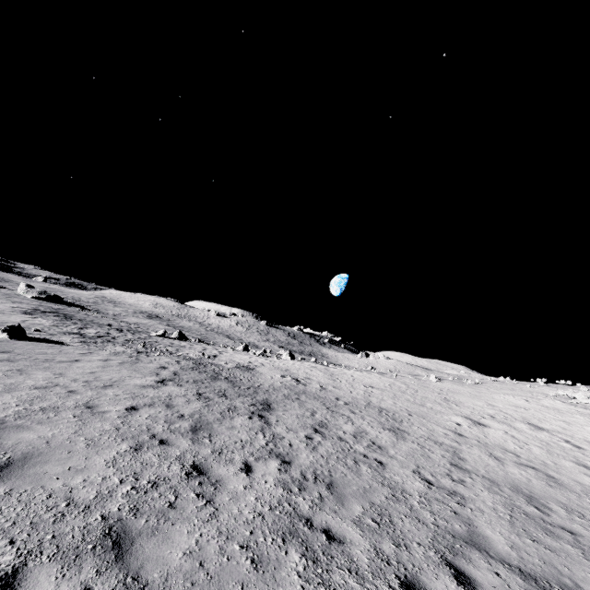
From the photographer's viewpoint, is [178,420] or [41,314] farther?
[41,314]

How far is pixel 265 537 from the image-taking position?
4.47 metres

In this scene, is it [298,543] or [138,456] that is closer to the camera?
[298,543]

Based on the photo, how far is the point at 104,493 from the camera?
4602 mm

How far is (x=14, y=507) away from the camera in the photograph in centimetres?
393

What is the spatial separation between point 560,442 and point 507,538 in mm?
10578

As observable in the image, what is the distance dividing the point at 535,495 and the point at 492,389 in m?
17.7

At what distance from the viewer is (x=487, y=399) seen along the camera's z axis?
1980 centimetres

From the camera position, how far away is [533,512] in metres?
7.05

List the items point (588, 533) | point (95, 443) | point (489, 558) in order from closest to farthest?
point (489, 558)
point (95, 443)
point (588, 533)

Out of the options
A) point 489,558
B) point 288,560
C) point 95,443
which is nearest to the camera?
point 288,560

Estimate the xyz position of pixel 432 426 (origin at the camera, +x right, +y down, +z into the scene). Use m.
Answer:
(6.19, 5.90, 13.26)

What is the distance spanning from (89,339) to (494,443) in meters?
25.0

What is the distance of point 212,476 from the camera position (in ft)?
19.1

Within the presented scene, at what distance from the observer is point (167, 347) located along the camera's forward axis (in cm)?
2706

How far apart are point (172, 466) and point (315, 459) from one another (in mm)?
3586

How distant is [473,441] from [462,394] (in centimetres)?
1024

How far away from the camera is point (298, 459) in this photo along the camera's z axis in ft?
24.4

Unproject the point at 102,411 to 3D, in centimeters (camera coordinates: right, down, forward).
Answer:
(-504, 306, 773)

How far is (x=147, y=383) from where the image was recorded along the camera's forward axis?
11.5 meters

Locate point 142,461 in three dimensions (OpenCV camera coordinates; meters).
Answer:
(-2.98, 3.25, 5.76)

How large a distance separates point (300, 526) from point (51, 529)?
3475 mm

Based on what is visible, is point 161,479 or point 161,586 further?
point 161,479
